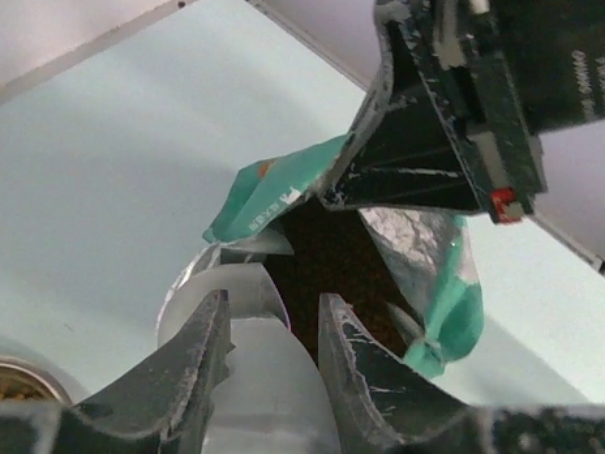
Of pixel (x=351, y=230) and pixel (x=270, y=108), the one sitting further away is pixel (x=270, y=108).
Between pixel (x=535, y=148) and pixel (x=500, y=69), the one lying at greater depth is pixel (x=535, y=148).
The z-distance from the camera to pixel (x=496, y=291) is 0.639m.
Between pixel (x=475, y=142) and pixel (x=398, y=249), the greater distance from the camera belongs to pixel (x=398, y=249).
The distance of pixel (x=475, y=142) from pixel (x=351, y=230) is about 0.090m.
As the crow flies, pixel (x=500, y=69) to pixel (x=270, y=108) is 0.534m.
